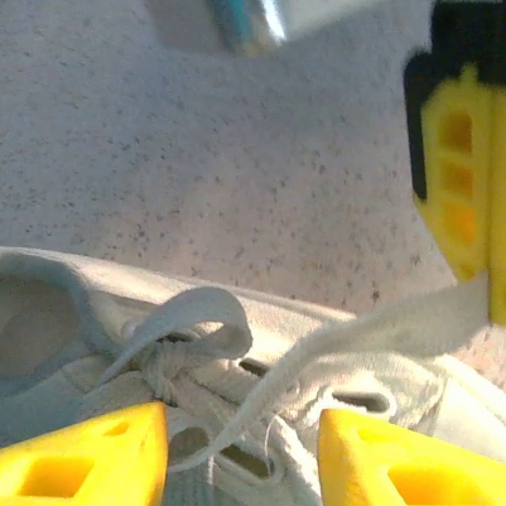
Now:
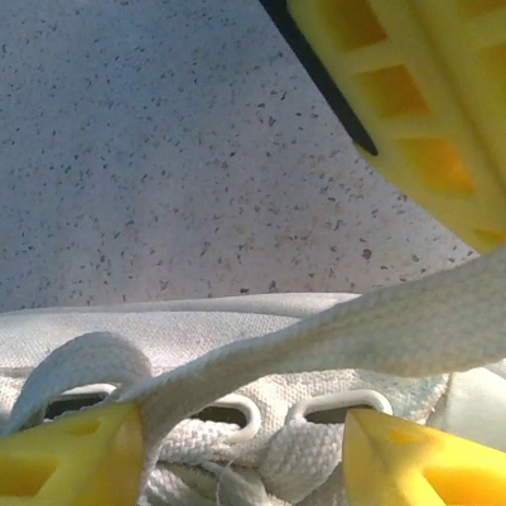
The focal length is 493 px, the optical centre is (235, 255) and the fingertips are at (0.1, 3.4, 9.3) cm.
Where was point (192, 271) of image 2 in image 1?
[223, 269]
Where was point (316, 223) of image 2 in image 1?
[340, 261]
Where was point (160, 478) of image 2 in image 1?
[225, 412]
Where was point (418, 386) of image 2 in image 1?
[418, 393]
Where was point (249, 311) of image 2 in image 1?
[293, 309]
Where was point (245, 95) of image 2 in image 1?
[305, 141]
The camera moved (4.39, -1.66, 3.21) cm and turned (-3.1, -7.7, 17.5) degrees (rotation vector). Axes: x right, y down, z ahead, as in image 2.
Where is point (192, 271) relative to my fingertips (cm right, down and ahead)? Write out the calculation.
In image 1: (223, 269)
Lens distortion: small
With the camera's turn undone = (223, 269) rotated by (3.1, 7.7, -17.5) degrees = (289, 236)
Parallax in x = 289 − 192 = 97 px
Pixels from centre = 289 − 235 = 54 px
Depth = (focal length × move right − pixels from centre × move ahead) ÷ parallax = (493 × 4.39 − 54 × 3.21) ÷ 97 = (2164.27 − 173.34) ÷ 97 = 1990.93 ÷ 97 = 20.5 cm
Right of the camera = (x − centre x) × depth ÷ focal length = (192 − 235) × 20.5 ÷ 493 = -1.8 cm
Down from the camera = (y − centre y) × depth ÷ focal length = (271 − 255) × 20.5 ÷ 493 = 0.7 cm
Offset = (right, down, depth) − fingertips = (-1.8, 0.7, 20.5) − (0.1, 3.4, 9.3) = (-1.9, -2.7, 11.2) cm
Between the fingers? no
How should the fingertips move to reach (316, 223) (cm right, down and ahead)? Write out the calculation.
In image 1: (340, 261)
Lens distortion: small
With the camera's turn undone = (340, 261) rotated by (3.1, 7.7, -17.5) degrees = (404, 191)
Parallax in x = 404 − 316 = 88 px
Pixels from centre = 404 − 235 = 169 px
Depth = (focal length × move right − pixels from centre × move ahead) ÷ parallax = (493 × 4.39 − 169 × 3.21) ÷ 88 = (2164.27 − 542.49) ÷ 88 = 1621.78 ÷ 88 = 18.4 cm
Right of the camera = (x − centre x) × depth ÷ focal length = (316 − 235) × 18.4 ÷ 493 = 3.0 cm
Down from the camera = (y − centre y) × depth ÷ focal length = (223 − 255) × 18.4 ÷ 493 = -1.2 cm
Offset = (right, down, depth) − fingertips = (3.0, -1.2, 18.4) − (0.1, 3.4, 9.3) = (2.9, -4.6, 9.1) cm
Between the fingers? no
